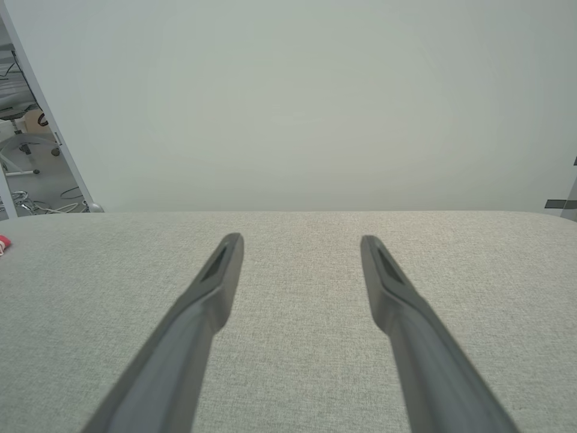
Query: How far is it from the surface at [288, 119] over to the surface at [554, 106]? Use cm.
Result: 48.1 cm
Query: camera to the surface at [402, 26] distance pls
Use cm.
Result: 48.4 cm
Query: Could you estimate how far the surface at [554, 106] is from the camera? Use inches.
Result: 19.4 in
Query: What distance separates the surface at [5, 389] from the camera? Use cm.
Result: 24.1 cm
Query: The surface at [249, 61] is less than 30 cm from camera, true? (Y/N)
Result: N
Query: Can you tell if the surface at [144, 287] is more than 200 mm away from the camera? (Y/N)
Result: Y
